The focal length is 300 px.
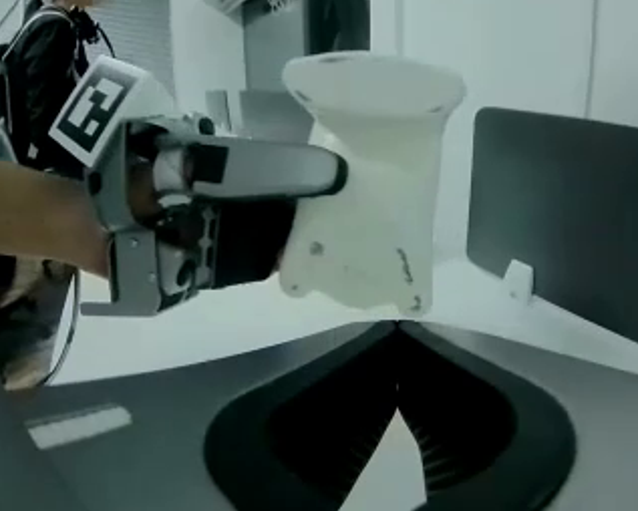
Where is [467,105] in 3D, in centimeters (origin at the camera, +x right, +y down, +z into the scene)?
(30.4, -30.4, 52.3)

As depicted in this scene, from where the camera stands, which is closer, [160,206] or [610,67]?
[160,206]

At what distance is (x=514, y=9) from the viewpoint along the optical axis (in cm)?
34.1

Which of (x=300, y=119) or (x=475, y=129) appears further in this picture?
(x=300, y=119)

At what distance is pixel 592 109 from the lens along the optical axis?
1.059 ft

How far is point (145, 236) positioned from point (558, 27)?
61.0 cm

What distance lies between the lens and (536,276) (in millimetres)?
326

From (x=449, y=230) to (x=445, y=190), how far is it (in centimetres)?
10.8

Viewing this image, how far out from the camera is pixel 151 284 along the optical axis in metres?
0.17

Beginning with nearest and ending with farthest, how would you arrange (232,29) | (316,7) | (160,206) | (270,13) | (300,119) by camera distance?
(160,206), (300,119), (316,7), (270,13), (232,29)

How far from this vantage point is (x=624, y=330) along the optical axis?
0.25m

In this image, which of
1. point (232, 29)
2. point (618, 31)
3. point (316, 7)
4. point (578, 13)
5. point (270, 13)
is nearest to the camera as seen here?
point (618, 31)

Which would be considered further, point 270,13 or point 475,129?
point 270,13

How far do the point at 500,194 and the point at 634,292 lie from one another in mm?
195

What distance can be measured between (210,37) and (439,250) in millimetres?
2260

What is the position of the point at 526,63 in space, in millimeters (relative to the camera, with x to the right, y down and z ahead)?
(361, -328, 378)

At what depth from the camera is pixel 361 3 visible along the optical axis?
3.393ft

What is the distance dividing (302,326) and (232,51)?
89.50 inches

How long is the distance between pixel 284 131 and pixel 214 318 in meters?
0.62

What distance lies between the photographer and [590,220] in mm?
236

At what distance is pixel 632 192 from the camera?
0.19 metres

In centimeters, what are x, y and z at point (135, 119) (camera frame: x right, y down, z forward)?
(-10.9, -6.9, 15.8)

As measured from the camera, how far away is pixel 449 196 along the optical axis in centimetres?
67.5
